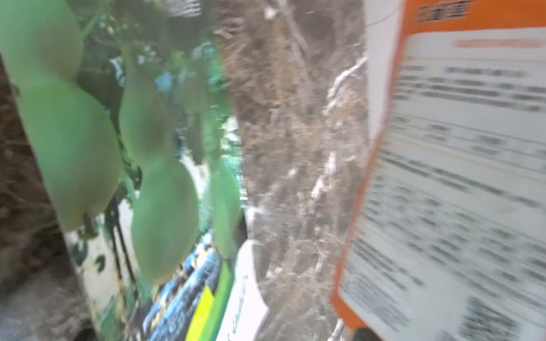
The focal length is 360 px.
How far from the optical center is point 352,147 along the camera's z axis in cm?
32.7

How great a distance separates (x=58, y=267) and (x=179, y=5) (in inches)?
4.05

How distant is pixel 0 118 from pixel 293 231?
0.186 m

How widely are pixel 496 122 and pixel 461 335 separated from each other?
7.7 centimetres

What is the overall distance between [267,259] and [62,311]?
12.6cm

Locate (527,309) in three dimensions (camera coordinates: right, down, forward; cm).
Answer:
(8.5, 4.3, 13.8)

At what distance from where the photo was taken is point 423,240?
164 mm

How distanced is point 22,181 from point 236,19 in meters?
0.122

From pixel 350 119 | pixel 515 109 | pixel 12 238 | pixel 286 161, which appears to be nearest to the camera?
pixel 12 238

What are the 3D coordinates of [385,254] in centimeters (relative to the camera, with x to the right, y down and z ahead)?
(5.0, 3.5, 17.7)

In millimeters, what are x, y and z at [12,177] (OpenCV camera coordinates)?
(-76, 2, 95)

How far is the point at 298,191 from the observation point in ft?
0.812

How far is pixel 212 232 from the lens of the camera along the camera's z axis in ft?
0.500

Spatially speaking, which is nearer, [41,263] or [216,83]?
[41,263]

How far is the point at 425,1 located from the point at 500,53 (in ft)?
0.134

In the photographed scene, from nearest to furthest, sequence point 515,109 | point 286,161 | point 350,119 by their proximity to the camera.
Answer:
point 515,109 → point 286,161 → point 350,119

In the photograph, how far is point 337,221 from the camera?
312 mm

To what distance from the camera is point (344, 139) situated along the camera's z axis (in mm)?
310

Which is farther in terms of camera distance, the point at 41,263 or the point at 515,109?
the point at 515,109

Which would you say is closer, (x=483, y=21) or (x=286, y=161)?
(x=483, y=21)

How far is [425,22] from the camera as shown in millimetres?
166

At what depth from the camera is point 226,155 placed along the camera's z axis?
0.174 m

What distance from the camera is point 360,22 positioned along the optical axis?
32.3 centimetres
